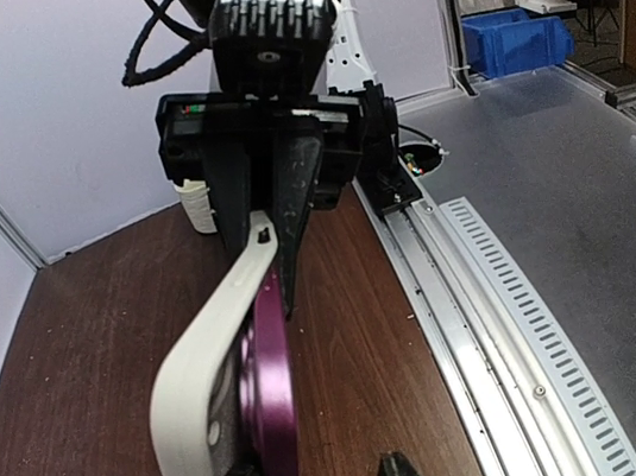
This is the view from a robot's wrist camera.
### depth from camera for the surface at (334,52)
About 0.459 m.

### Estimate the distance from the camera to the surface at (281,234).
About 0.160 m.

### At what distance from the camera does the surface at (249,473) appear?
About 0.076 m.

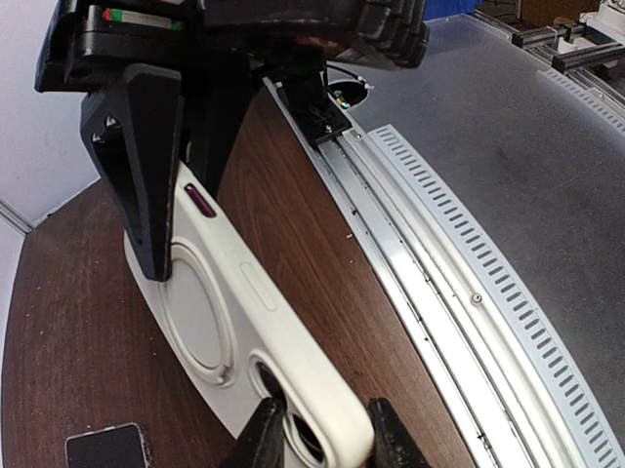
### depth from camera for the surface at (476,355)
About 0.267 m.

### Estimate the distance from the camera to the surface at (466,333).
About 0.280 m.

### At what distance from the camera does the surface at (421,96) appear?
About 0.472 m.

